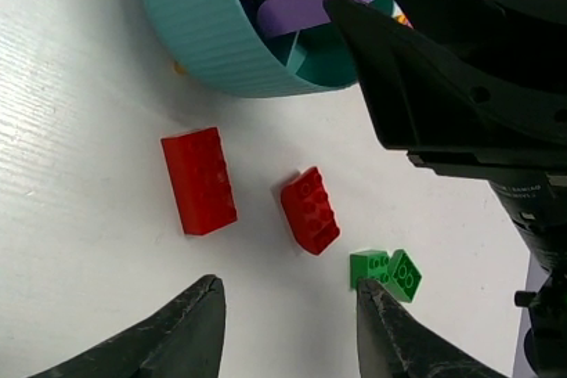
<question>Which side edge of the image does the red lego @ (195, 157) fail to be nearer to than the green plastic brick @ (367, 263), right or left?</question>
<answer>right</answer>
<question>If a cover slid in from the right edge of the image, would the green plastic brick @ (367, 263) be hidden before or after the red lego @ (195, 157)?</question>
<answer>before</answer>
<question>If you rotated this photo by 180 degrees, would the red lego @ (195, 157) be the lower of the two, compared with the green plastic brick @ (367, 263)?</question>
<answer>yes</answer>
